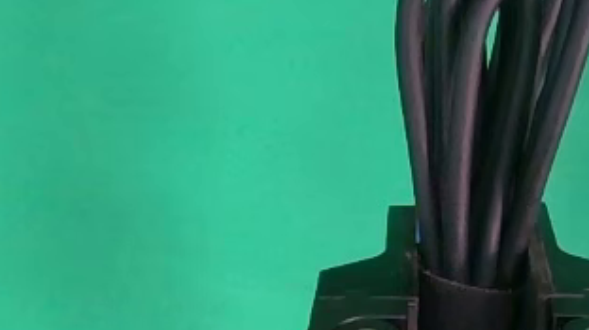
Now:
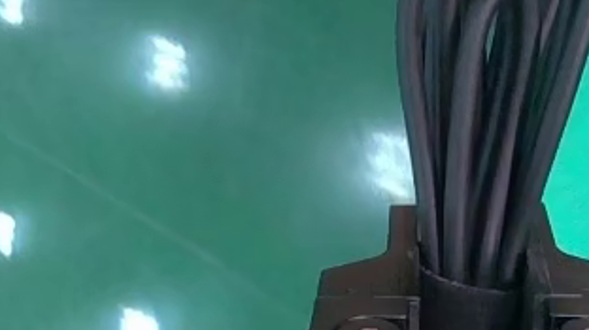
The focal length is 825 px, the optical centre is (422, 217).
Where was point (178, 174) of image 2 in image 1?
out of view
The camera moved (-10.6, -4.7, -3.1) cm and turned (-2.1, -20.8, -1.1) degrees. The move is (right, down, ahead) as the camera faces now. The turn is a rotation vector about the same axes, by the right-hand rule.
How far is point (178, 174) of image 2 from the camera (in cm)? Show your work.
Match in image 1: out of view, so can't triangulate
Estimated depth ≈ 53.6 cm
